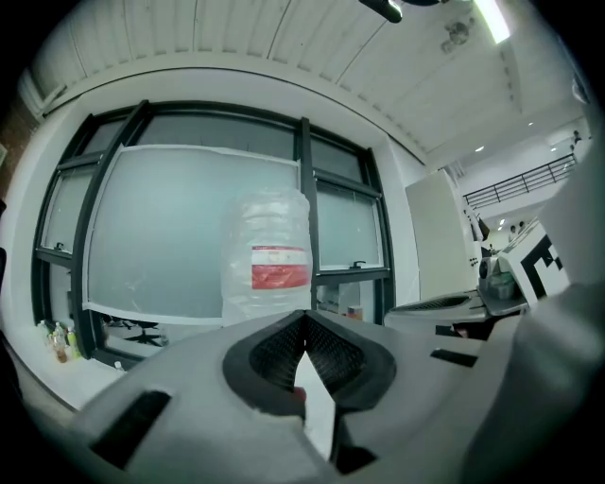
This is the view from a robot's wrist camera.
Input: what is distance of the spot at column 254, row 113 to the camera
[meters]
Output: 1.047
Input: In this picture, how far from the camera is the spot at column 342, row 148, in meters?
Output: 1.496
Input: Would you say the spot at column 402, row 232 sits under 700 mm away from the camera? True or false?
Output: False.
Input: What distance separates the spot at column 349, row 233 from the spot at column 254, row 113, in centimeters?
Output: 144.3
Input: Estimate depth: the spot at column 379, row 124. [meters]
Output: 1.228
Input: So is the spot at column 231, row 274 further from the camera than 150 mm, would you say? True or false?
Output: True.
